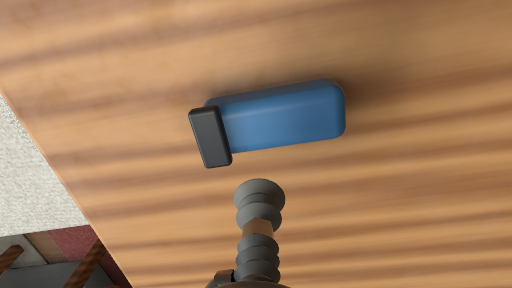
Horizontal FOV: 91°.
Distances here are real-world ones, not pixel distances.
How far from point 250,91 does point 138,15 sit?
11.7 cm

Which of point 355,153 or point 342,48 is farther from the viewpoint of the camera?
point 355,153

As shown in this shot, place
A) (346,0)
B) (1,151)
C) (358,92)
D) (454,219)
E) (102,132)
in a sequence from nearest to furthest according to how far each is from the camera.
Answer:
1. (346,0)
2. (358,92)
3. (102,132)
4. (454,219)
5. (1,151)

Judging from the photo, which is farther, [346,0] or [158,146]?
[158,146]

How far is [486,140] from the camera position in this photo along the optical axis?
26.5 centimetres

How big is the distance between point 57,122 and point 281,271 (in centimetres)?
34.4

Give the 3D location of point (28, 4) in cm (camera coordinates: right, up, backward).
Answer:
(-19.8, 12.1, -21.9)

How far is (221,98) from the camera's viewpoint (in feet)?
0.763

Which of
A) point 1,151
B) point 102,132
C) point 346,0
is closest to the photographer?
point 346,0

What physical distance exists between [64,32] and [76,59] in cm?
2.4

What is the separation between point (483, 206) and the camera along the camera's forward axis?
30.5 centimetres

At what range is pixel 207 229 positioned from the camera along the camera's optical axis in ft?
1.108

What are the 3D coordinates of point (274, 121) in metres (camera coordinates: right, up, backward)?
(0.016, 0.019, -0.214)

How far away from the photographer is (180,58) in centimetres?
23.6

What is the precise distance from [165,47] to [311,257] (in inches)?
12.68

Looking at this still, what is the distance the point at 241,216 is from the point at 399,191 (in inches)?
10.27

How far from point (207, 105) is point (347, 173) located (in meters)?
0.176

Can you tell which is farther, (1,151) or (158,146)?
(1,151)

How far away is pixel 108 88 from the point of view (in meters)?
0.252

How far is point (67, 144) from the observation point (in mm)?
283

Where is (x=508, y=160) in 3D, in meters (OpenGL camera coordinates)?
(0.275, -0.018, -0.275)

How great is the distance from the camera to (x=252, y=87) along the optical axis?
247 mm

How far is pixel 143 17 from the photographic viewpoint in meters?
0.221
